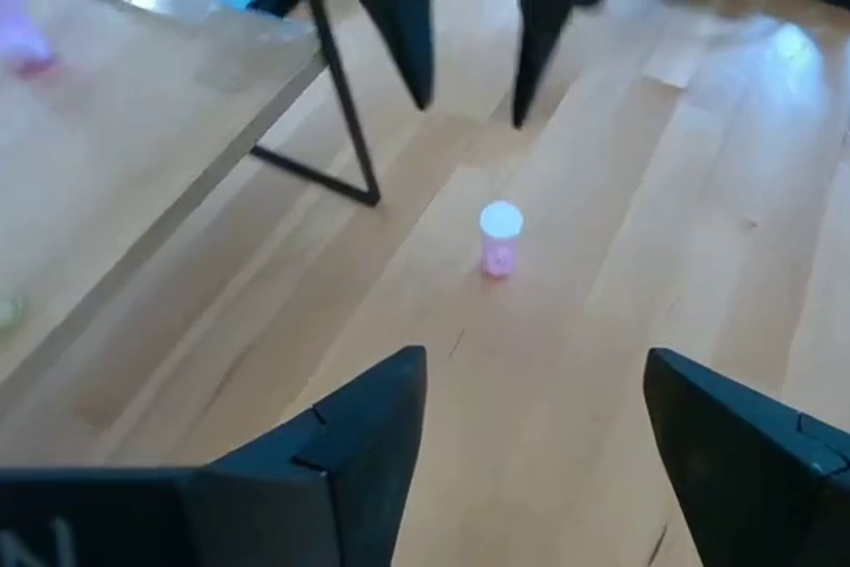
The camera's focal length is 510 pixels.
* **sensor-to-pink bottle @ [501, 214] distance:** 33 cm
